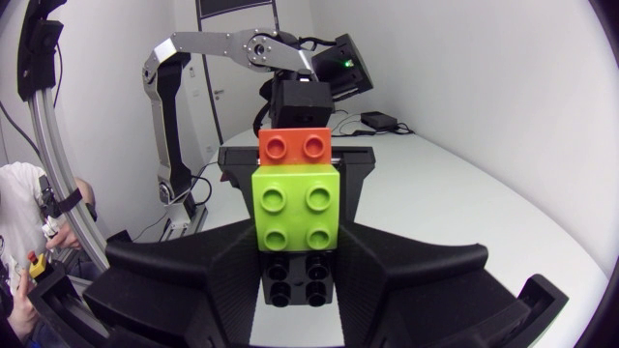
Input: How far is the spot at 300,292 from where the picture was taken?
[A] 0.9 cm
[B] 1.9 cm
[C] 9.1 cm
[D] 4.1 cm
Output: C
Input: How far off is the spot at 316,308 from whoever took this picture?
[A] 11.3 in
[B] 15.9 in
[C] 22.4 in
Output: A
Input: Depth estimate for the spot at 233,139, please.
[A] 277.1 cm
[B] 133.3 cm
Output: B
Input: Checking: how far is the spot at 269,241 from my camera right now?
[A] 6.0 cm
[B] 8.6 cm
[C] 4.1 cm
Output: B
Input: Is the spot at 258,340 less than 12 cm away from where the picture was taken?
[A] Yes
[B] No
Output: B
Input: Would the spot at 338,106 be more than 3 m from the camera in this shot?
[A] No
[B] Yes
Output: A
